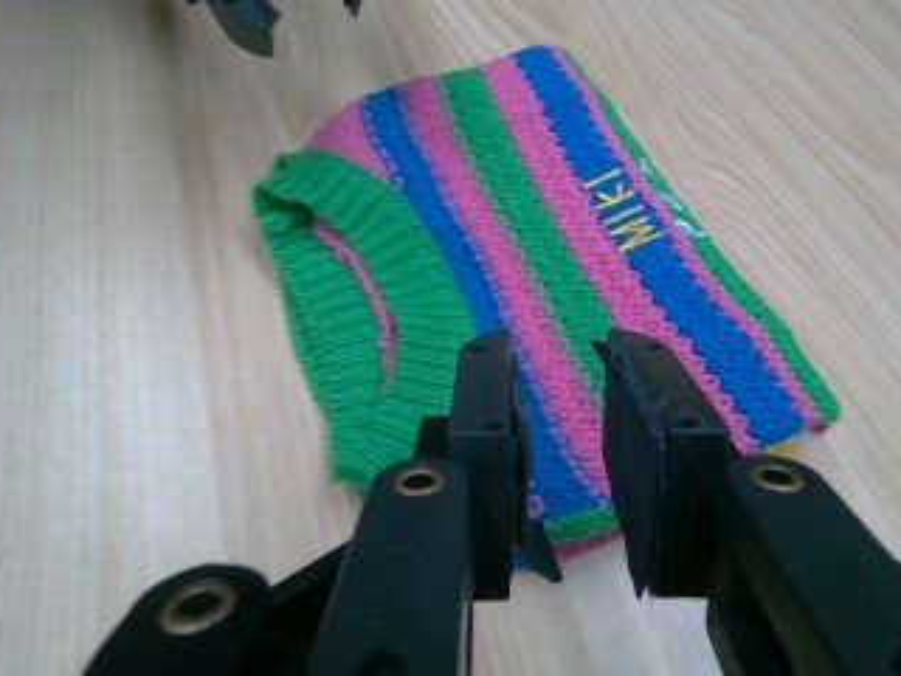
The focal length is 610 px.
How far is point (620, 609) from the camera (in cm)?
15.5
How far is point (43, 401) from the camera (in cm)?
16.3
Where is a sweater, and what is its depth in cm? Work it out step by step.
Location: (547, 238)
Edge pixels: (317, 402), (692, 212)
Apparent size = √((692 − 317)² + (402 − 212)²) = 420 px
Physical size ≈ 12.8 cm
Distance from the camera = focal length × physical size ÷ apparent size = 610 × 12.8 ÷ 420 = 18.6 cm
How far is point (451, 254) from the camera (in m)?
0.19
